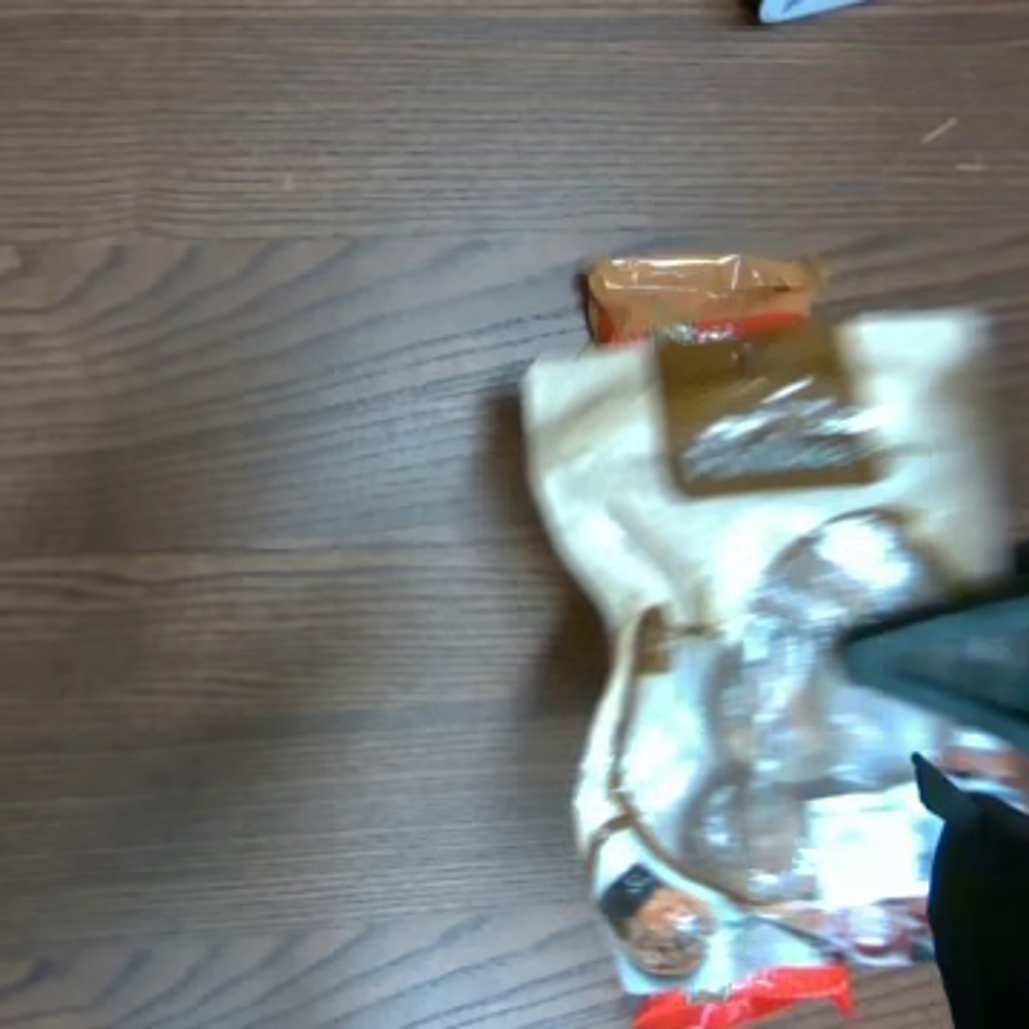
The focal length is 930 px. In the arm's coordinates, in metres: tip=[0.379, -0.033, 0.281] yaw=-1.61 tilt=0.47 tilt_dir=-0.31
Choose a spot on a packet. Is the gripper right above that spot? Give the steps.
Packet: at (758, 833)
Where the gripper would land: (334, 592)
Error right in the picture: about 0.142 m
Error up in the picture: about -0.075 m
Picture right, in the arm's axes = (cos(yaw), sin(yaw)) = (cos(-1.61), sin(-1.61)) = (-0.039, -0.999)
Picture up, in the arm's axes = (-sin(yaw), cos(yaw)) = (0.999, -0.039)
Move = error right * picture right + error up * picture up = 0.142 * (-0.039, -0.999) + (-0.075) * (0.999, -0.039) = (-0.080, -0.139) m
Target = tip + move = (0.379, -0.033) + (-0.080, -0.139) = (0.299, -0.172) m
Length of the move = sqrt((-0.080)^2 + (-0.139)^2) = 0.160 m
Lined up (within 0.02 m)? 0.160 >= 0.02, so no
